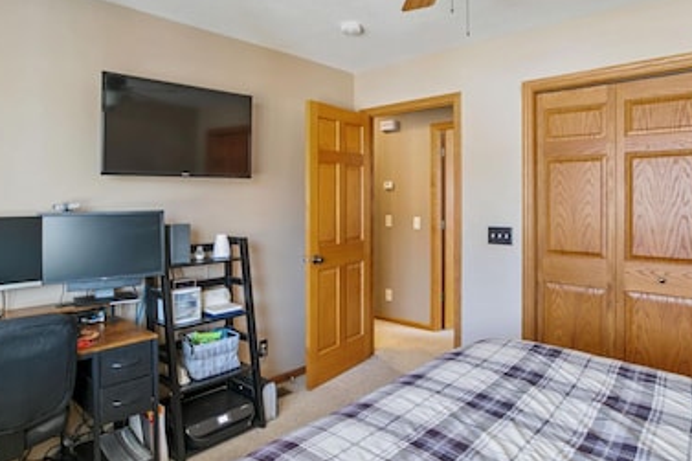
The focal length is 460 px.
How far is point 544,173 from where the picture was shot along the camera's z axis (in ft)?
9.94

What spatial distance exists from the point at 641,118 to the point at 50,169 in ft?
10.7

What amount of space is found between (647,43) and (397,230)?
9.50 feet

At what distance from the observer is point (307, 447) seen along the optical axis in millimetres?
1224

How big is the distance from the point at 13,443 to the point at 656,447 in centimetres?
212

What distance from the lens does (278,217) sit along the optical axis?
343 centimetres

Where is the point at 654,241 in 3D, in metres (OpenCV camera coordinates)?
(1.74, 0.07, 2.69)

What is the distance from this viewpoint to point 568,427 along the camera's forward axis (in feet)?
4.54

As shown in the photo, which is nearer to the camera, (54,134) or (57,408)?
(57,408)

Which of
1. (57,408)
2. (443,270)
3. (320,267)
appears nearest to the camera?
(57,408)

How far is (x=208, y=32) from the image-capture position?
2.96 m

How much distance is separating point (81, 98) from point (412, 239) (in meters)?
3.45

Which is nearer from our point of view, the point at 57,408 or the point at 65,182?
the point at 57,408

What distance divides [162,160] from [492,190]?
2133mm

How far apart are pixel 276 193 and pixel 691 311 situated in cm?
265

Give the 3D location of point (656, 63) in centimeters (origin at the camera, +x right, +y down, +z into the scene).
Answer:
(169, -91, 262)

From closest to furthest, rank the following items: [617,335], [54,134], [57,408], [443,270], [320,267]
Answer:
1. [57,408]
2. [54,134]
3. [617,335]
4. [320,267]
5. [443,270]

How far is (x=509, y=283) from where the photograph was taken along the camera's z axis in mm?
3121

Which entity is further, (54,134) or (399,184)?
(399,184)

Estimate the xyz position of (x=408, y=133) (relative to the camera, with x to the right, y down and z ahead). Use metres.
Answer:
(0.65, -1.03, 4.95)

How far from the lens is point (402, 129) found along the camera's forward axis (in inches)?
196

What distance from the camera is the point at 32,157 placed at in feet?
7.37

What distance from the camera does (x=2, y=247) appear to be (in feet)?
6.67
